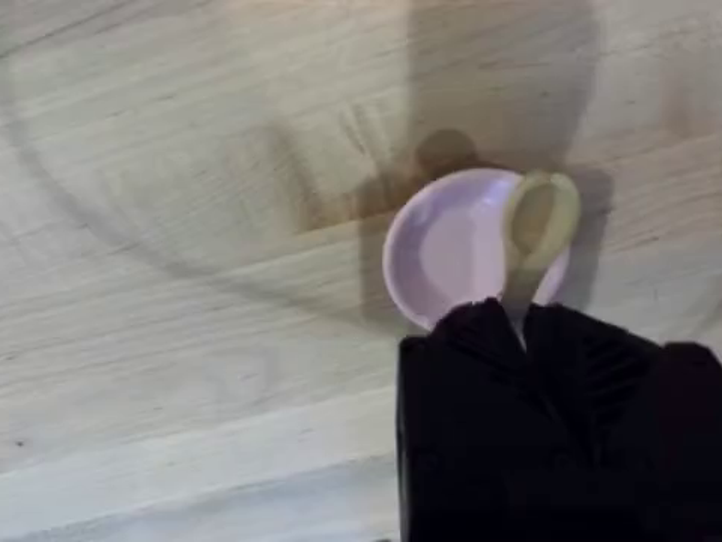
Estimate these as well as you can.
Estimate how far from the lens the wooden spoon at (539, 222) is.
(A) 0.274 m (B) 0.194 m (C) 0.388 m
B
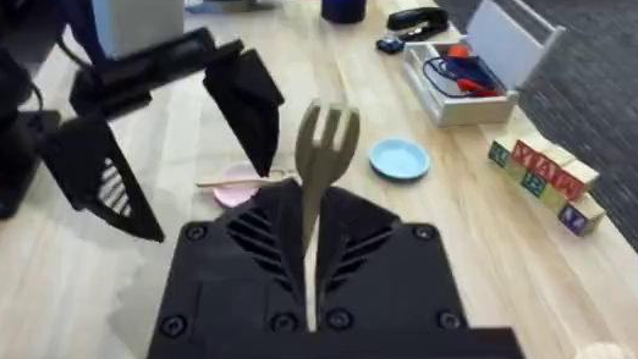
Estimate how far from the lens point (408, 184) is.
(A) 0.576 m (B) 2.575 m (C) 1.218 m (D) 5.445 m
A
